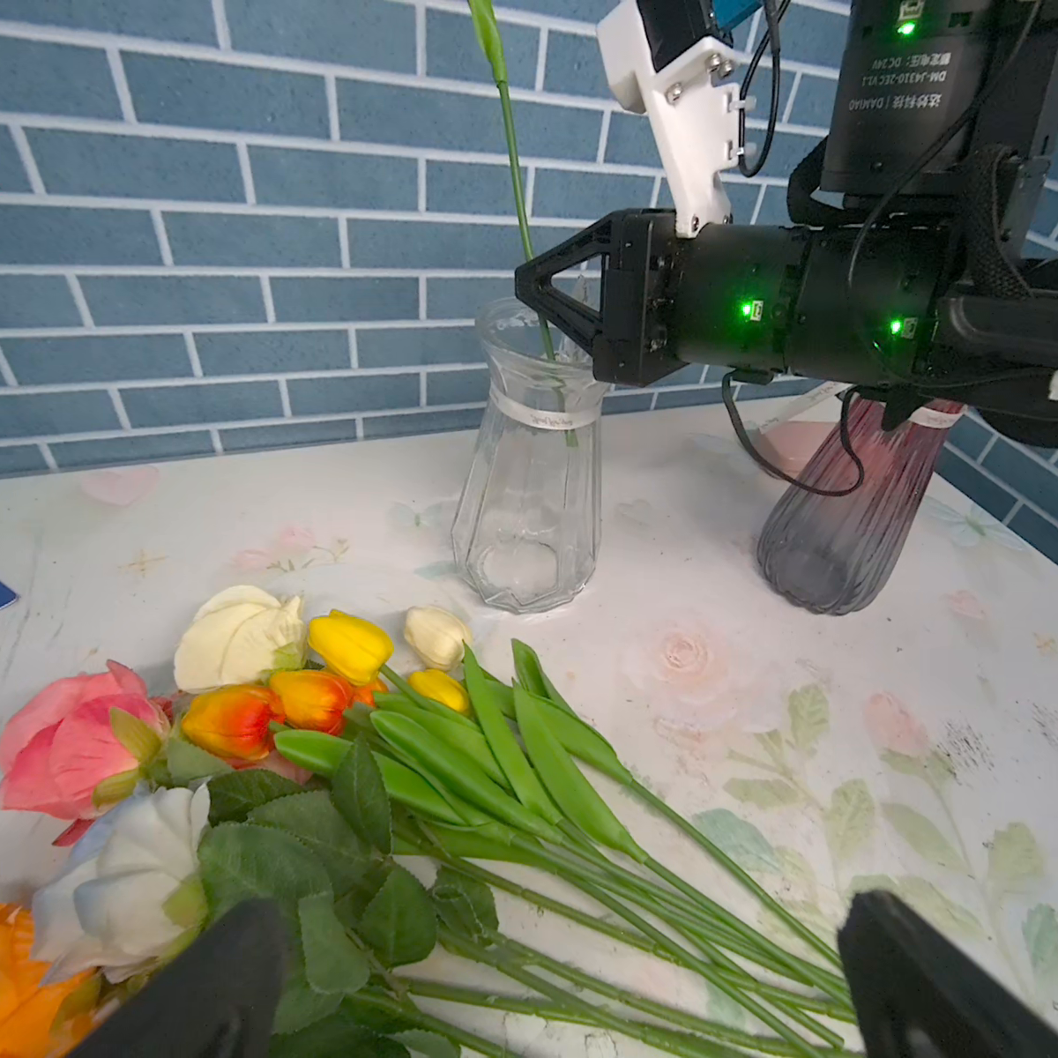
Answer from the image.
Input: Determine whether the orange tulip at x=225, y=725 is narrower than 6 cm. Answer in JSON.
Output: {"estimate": true}
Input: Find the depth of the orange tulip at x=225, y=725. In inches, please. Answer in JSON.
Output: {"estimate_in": 10.9}
